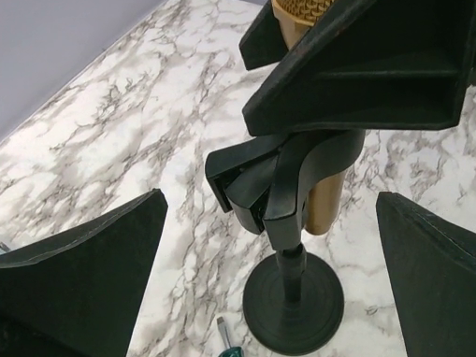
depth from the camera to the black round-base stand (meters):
0.37
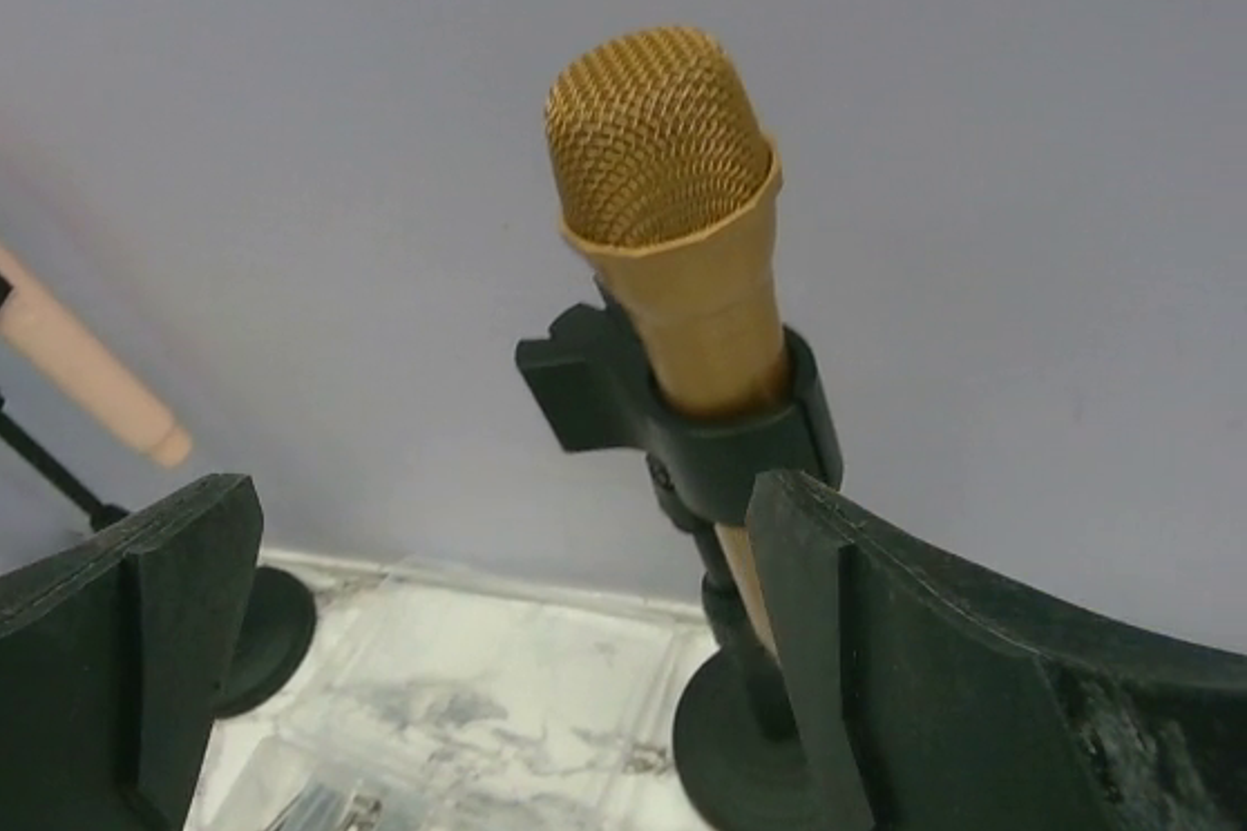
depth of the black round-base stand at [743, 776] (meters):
0.42
